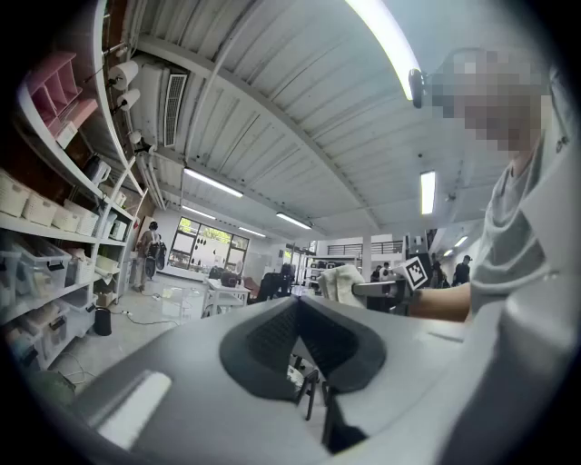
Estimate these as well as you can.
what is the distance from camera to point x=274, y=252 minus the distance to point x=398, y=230 2.21 m
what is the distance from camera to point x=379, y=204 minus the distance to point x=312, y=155 1.02 m
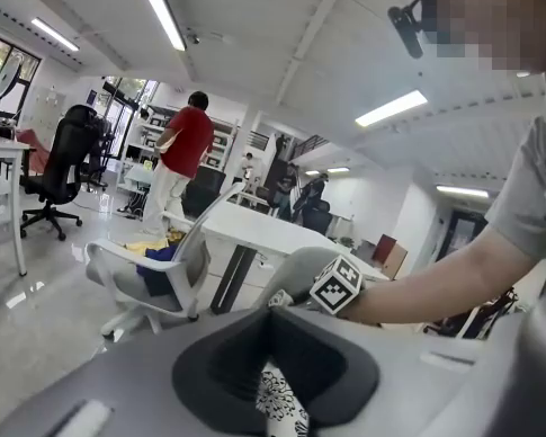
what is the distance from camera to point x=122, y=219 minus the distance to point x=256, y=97 -1.43 m
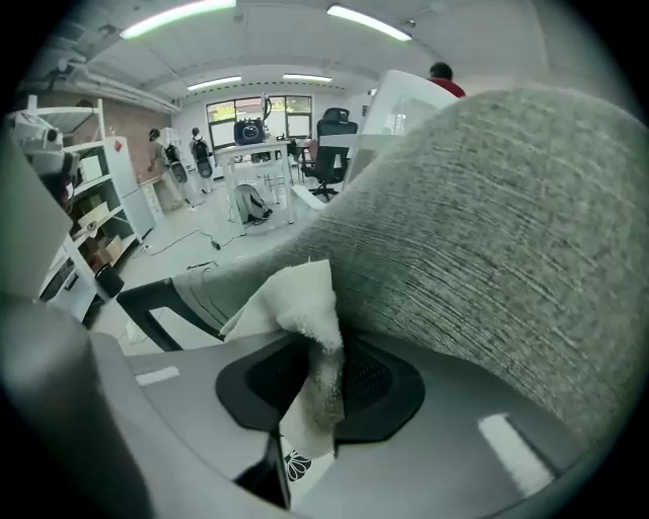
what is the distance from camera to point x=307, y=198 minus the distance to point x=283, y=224 -1.05 m
